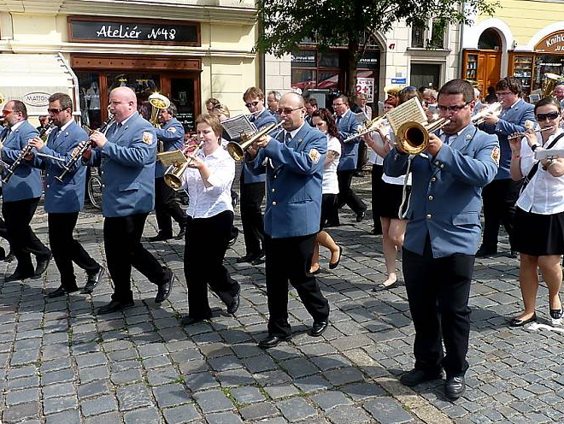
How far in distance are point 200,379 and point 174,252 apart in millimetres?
3826

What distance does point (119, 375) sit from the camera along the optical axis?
4424 millimetres

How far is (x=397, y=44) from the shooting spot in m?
19.0

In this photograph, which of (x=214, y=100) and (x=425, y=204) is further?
(x=214, y=100)

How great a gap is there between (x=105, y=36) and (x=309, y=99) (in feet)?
26.8

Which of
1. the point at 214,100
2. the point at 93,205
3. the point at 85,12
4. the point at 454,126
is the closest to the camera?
the point at 454,126

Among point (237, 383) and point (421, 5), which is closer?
point (237, 383)

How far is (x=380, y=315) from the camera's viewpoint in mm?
5548

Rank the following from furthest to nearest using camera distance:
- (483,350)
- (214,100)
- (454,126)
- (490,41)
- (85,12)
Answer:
(490,41) > (85,12) > (214,100) > (483,350) > (454,126)

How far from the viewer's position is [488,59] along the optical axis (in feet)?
66.8

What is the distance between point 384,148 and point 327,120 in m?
1.69

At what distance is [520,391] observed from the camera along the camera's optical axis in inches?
161

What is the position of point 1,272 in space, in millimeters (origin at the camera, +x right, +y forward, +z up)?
(-3324, 7253, -714)

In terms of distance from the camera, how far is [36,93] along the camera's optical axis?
12096mm

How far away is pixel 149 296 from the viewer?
245 inches

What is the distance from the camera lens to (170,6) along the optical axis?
15270mm

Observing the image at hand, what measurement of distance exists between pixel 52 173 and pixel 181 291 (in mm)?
1734

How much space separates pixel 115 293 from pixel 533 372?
3695mm

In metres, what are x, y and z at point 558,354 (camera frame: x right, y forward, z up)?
(2.12, 4.65, -1.09)

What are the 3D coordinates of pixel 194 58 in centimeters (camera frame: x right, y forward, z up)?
(-228, 1604, 399)

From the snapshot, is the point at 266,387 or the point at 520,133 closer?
the point at 266,387

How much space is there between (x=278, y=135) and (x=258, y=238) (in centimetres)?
266

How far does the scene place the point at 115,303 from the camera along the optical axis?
5771mm
